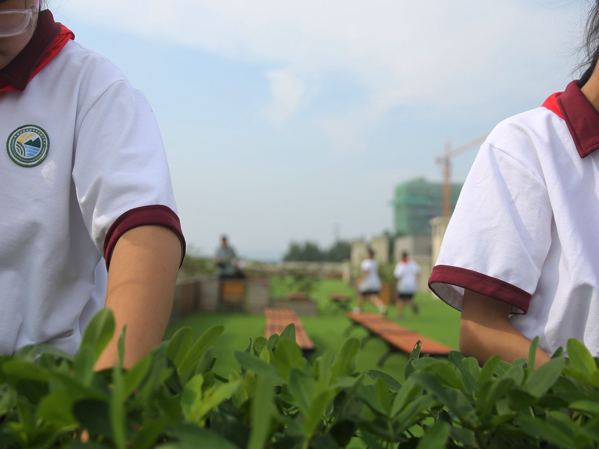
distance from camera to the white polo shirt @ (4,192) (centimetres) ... 76.5
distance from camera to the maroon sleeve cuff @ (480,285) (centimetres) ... 82.9
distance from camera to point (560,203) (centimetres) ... 86.4
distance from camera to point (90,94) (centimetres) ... 78.0
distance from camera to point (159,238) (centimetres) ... 67.1
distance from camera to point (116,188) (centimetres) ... 69.9
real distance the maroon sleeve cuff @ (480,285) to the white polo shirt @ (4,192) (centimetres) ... 47.9
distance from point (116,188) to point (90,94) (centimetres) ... 12.8
